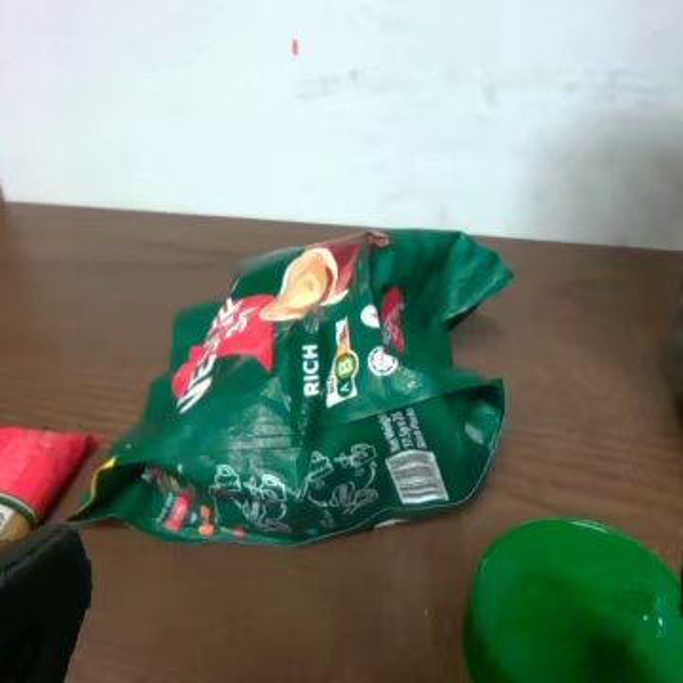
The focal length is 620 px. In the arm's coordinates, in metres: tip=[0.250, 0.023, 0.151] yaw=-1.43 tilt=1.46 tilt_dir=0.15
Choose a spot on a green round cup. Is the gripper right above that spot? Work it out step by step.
Green round cup: at (575, 619)
Where the gripper would land: below the image
Error right in the image ≈ 0.058 m
Error up in the image ≈ 0.046 m
Image right, in the arm's axes = (cos(yaw), sin(yaw)) = (cos(-1.43), sin(-1.43)) = (0.140, -0.990)
Image up, in the arm's axes = (-sin(yaw), cos(yaw)) = (0.990, 0.140)
Move = error right · image right + error up · image up = 0.058 · (0.140, -0.990) + 0.046 · (0.990, 0.140) = (0.054, -0.051) m
Goal = tip + move = (0.250, 0.023) + (0.054, -0.051) = (0.304, -0.028) m
Distance to move = √(0.054² + (-0.051)²) = 0.074 m
Lined up (within 0.02 m)? 0.074 ≥ 0.02, so no
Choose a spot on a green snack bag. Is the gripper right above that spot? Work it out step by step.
Green snack bag: at (313, 435)
Where the gripper would land: below the image
Error right in the image ≈ -0.030 m
Error up in the image ≈ 0.146 m
Image right, in the arm's axes = (cos(yaw), sin(yaw)) = (cos(-1.43), sin(-1.43)) = (0.140, -0.990)
Image up, in the arm's axes = (-sin(yaw), cos(yaw)) = (0.990, 0.140)
Move = error right · image right + error up · image up = -0.030 · (0.140, -0.990) + 0.146 · (0.990, 0.140) = (0.140, 0.050) m
Goal = tip + move = (0.250, 0.023) + (0.140, 0.050) = (0.390, 0.073) m
Distance to move = √(0.140² + 0.050²) = 0.149 m
Lined up (within 0.02 m)? 0.149 ≥ 0.02, so no
